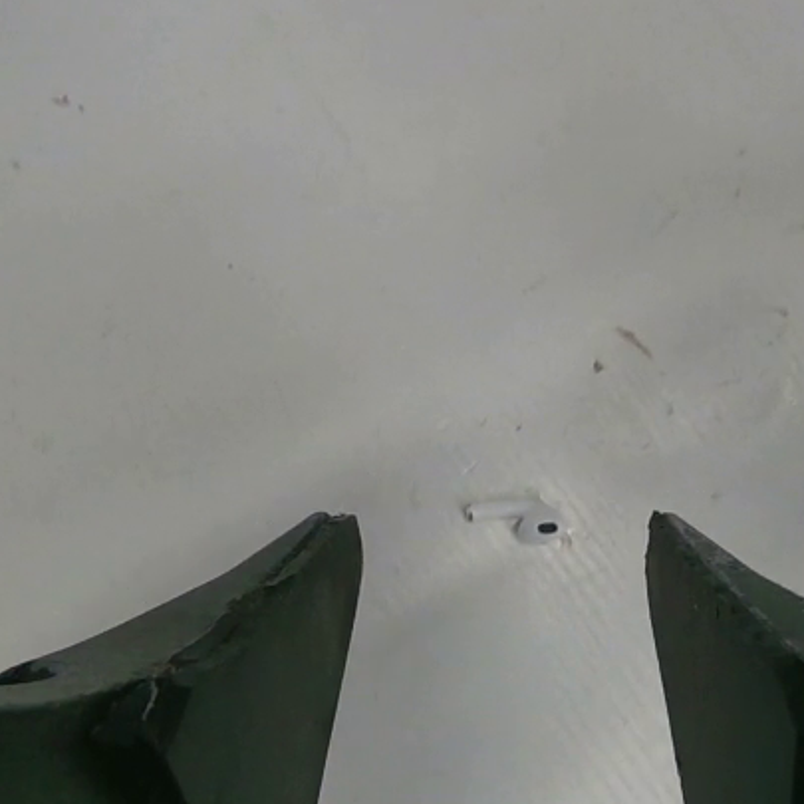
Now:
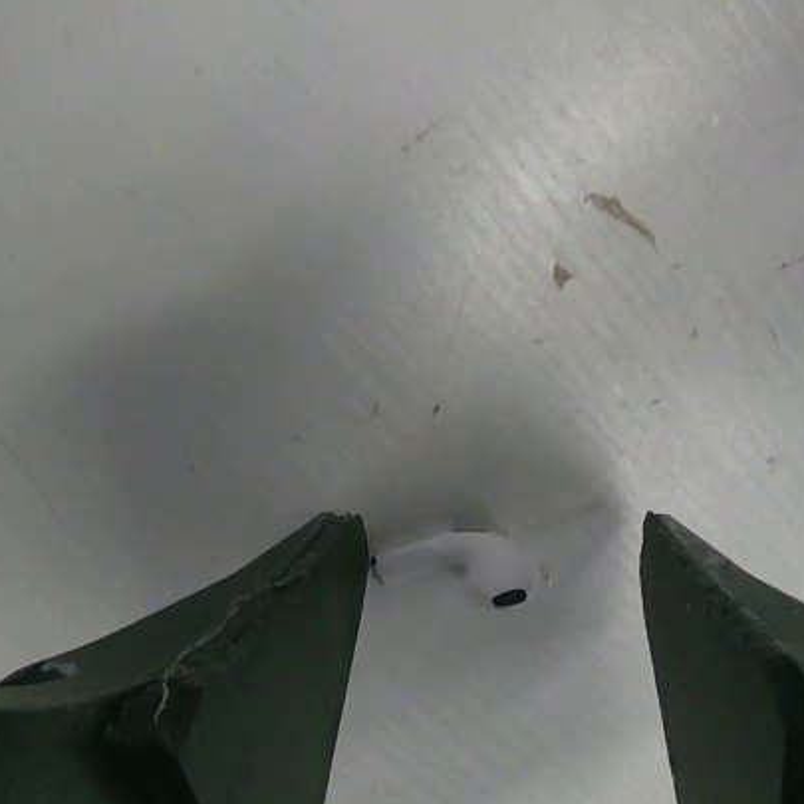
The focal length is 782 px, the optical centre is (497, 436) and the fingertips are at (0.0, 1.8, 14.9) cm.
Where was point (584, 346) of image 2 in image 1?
[606, 406]
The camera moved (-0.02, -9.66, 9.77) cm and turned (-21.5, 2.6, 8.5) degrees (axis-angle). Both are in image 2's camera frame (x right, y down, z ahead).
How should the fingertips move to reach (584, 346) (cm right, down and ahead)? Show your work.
Same point in image 1: (606, 406)
Lens distortion: small
With the camera's turn undone = (606, 406) rotated by (21.5, -2.6, -8.5) degrees = (549, 80)
Parallax in y = 80 − 346 = -266 px
Pixels from centre = 80 − 436 = -356 px
Depth = (focal length × move down − pixels from centre × move ahead) / parallax = (782 × (-9.66) − (-356) × 9.77) / (-266) = (-7554.12 − (-3478.12)) / (-266) = -4076 / (-266) = 15.3 cm
Right of the camera = (x − centre x) × depth / focal length = (584 − 497) × 15.3 / 782 = 1.7 cm
Down from the camera = (y − centre y) × depth / focal length = (346 − 436) × 15.3 / 782 = -1.8 cm
Offset = (right, down, depth) − fingertips = (1.7, -1.8, 15.3) − (0.0, 1.8, 14.9) = (1.7, -3.6, 0.4) cm
Would closing now pinch that exact spot? no
